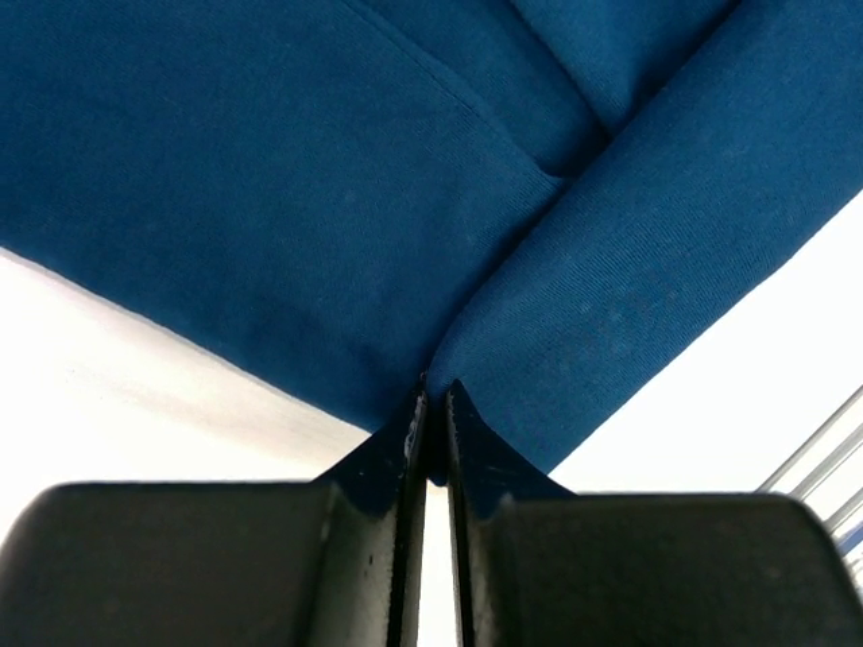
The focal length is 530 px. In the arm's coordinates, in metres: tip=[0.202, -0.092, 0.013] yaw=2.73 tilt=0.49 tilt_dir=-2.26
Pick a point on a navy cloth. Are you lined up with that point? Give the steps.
Navy cloth: pixel (514, 196)
Where the gripper would land: (433, 391)
Gap right in the image: about 0.024 m
Gap up in the image: about 0.053 m
Image right, in the arm's axes = (cos(yaw), sin(yaw)) = (cos(2.73), sin(2.73)) = (-0.916, 0.400)
Image up, in the arm's axes = (-sin(yaw), cos(yaw)) = (-0.400, -0.916)
Move = gap right * image right + gap up * image up = 0.024 * (-0.916, 0.400) + 0.053 * (-0.400, -0.916) = (-0.043, -0.039) m
Target = tip + move = (0.202, -0.092) + (-0.043, -0.039) = (0.159, -0.131) m
Distance to move = sqrt((-0.043)^2 + (-0.039)^2) = 0.058 m
Lined up (within 0.02 m)? 0.058 >= 0.02, so no
